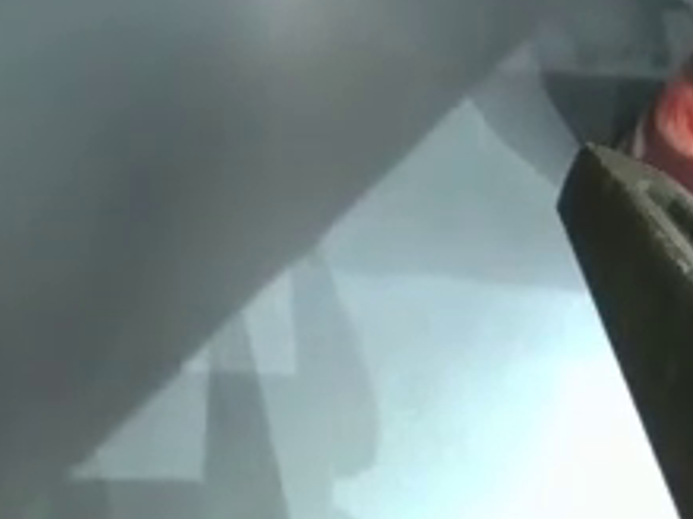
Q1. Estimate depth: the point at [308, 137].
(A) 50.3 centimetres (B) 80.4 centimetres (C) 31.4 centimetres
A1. C

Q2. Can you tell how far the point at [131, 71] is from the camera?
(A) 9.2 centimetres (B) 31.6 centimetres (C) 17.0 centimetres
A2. B

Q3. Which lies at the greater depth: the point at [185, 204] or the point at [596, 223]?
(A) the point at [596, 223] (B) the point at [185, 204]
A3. B

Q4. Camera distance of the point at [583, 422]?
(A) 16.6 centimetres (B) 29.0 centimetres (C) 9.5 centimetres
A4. B

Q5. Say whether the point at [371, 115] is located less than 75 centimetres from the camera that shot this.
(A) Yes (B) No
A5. A

